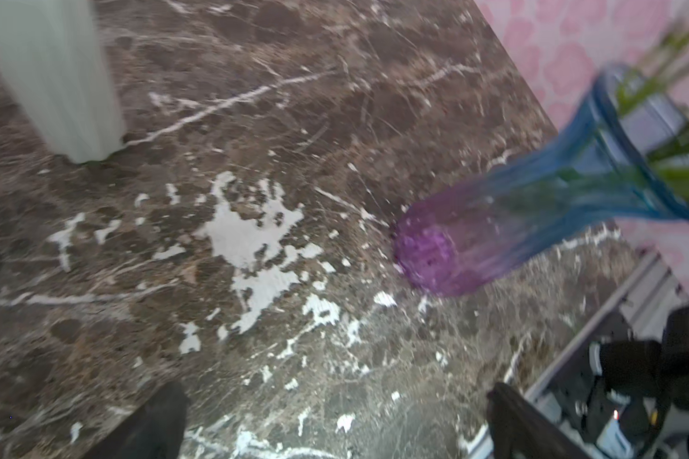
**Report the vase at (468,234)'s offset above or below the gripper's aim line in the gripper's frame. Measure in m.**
down 0.042 metres

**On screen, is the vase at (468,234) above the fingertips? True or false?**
true

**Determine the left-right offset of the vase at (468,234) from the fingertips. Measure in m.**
right 0.113 metres

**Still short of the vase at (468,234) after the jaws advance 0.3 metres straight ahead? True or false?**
false

